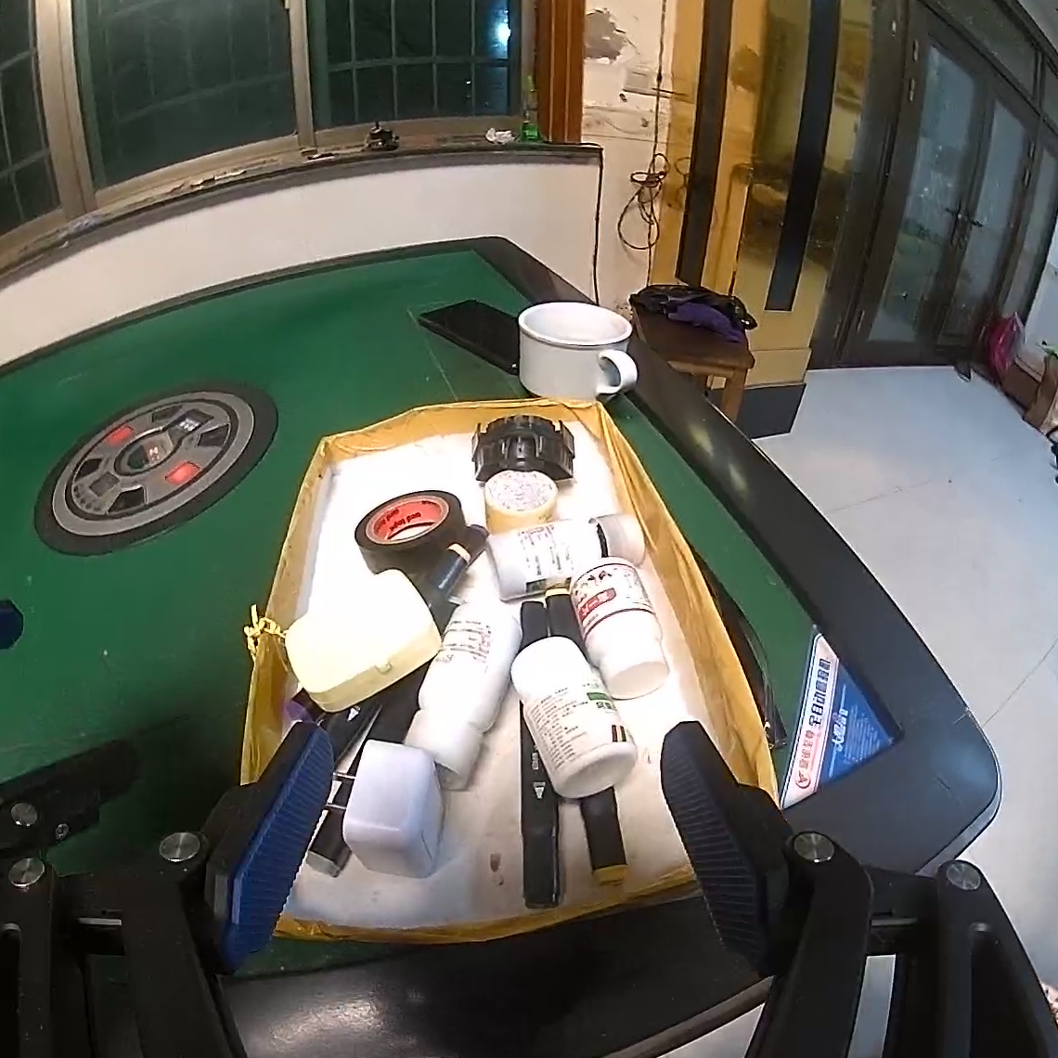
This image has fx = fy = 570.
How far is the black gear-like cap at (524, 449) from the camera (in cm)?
31.6
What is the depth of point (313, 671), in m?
0.22
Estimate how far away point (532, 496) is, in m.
0.29
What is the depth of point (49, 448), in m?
0.41
